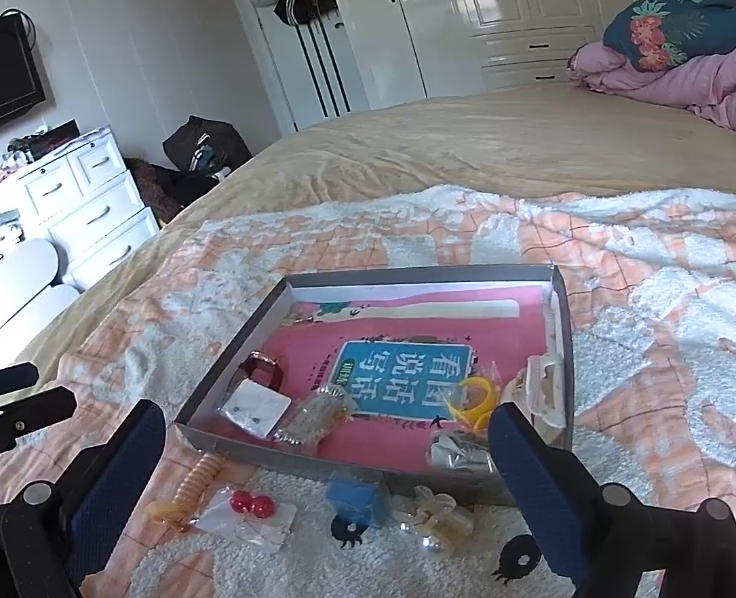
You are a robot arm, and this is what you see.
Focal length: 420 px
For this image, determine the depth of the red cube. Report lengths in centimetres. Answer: I can't see the red cube here.
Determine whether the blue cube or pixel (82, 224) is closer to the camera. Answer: Looks like the blue cube.
